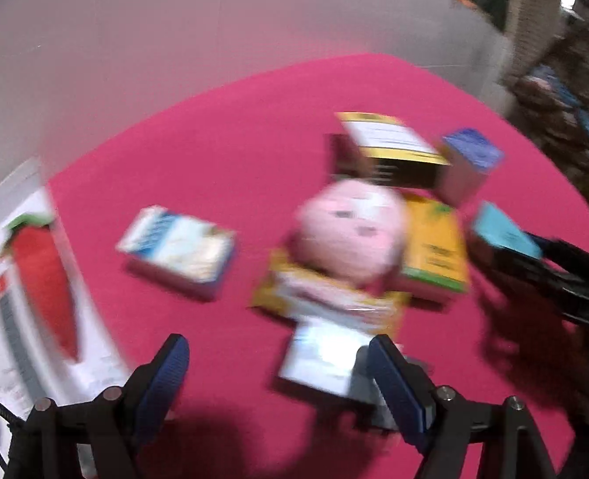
Q: nearer the camera? the white labelled box at pixel (x=322, y=356) or the point at (x=61, y=203)
A: The white labelled box at pixel (x=322, y=356)
Q: Which has the lower depth value, the point at (x=458, y=239) or the point at (x=288, y=457)?
A: The point at (x=288, y=457)
Q: Would you say the point at (x=137, y=125) or the point at (x=340, y=63) is farther from the camera?
A: The point at (x=340, y=63)
Q: At what distance from the camera does the point at (x=342, y=147) appear?
A: ~26.9 cm
